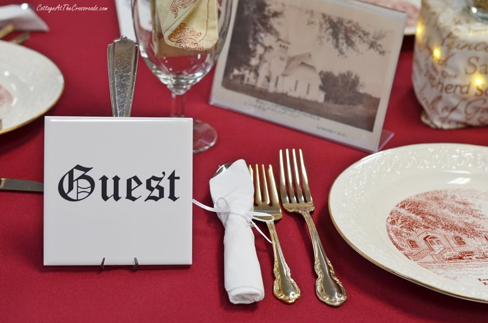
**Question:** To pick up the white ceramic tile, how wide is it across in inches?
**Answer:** 4.7

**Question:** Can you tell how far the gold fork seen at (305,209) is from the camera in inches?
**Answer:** 25.4

